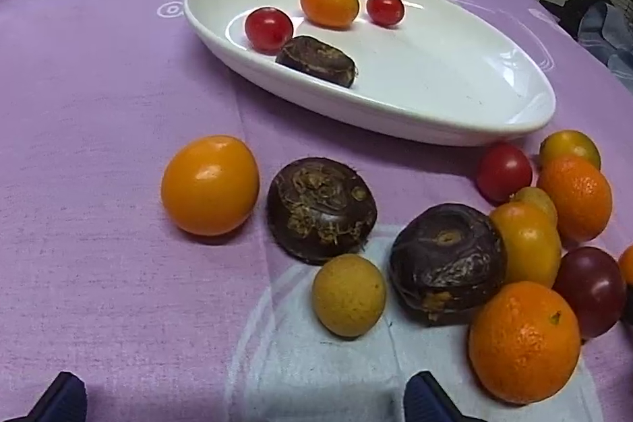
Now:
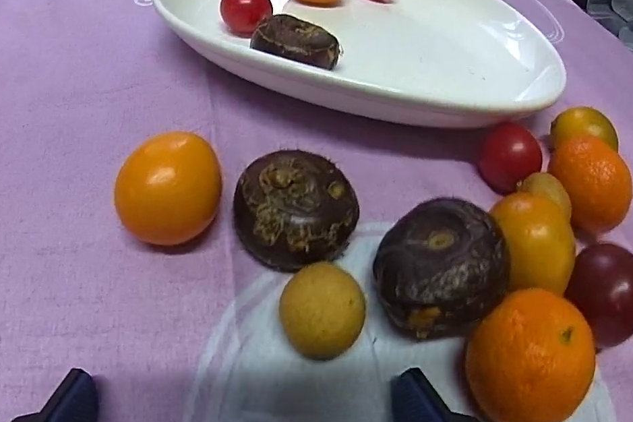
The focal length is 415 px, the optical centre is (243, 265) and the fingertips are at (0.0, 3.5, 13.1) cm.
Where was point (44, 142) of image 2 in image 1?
[80, 138]
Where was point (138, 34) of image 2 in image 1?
[164, 44]
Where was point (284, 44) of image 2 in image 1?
[309, 64]
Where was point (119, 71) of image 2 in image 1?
[149, 78]
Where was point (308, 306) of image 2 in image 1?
[342, 288]
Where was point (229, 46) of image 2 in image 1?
[260, 61]
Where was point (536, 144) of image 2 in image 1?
[527, 162]
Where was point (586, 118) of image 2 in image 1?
[572, 140]
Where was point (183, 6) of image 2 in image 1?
[213, 21]
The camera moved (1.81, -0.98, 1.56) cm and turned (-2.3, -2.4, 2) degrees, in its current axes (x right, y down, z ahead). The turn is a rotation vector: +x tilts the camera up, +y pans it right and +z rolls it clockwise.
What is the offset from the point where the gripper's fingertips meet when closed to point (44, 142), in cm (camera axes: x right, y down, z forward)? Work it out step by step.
Same point in image 1: (80, 138)
Lens distortion: too large to triangulate
Depth ≈ 17.1 cm
Right of the camera ≈ -9.3 cm
Down from the camera ≈ -5.7 cm
From the fingertips = (right, down, depth) - fingertips = (-9.3, -5.7, 17.1) - (0.0, 3.5, 13.1) = (-9.3, -9.2, 4.0) cm
Between the fingers? no
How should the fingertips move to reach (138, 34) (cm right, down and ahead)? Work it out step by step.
Same point in image 1: (164, 44)
Lens distortion: too large to triangulate
Depth ≈ 22.3 cm
Right of the camera ≈ -6.5 cm
Down from the camera ≈ -14.4 cm
From the fingertips = (right, down, depth) - fingertips = (-6.5, -14.4, 22.3) - (0.0, 3.5, 13.1) = (-6.5, -17.9, 9.2) cm
Between the fingers? no
